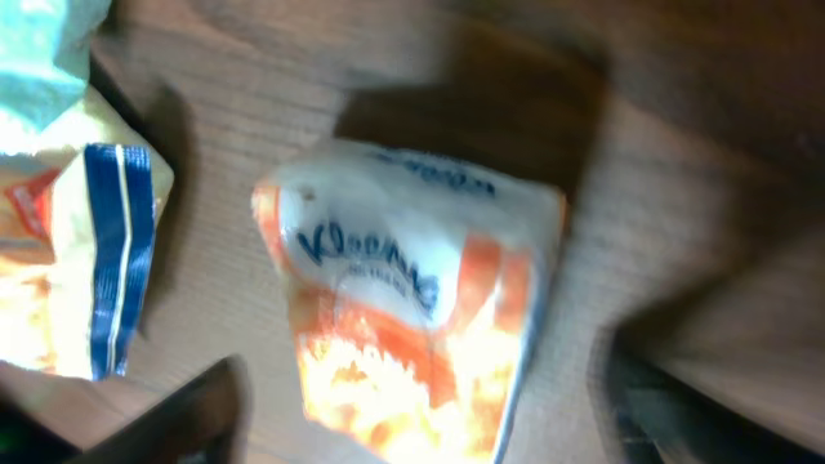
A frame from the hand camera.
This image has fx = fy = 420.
(1) Express the crinkled packet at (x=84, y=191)'s location in a fingertip-centered frame whose axes match the camera (x right, y down, z forward). Units: cm.
Solution: [-7.7, -4.4, 0.4]
